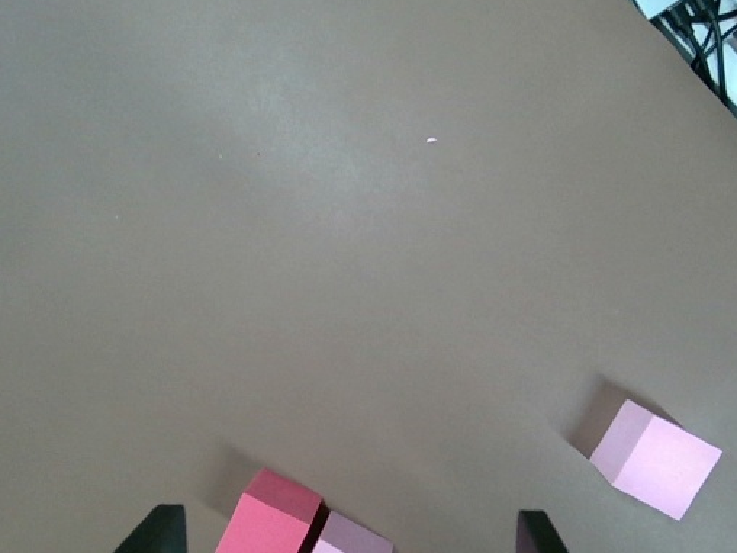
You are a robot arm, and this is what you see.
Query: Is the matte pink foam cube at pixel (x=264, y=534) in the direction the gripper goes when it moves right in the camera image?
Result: no
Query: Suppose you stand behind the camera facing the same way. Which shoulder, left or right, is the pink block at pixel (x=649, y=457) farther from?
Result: left
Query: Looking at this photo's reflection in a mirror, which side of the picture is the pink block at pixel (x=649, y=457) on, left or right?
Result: left
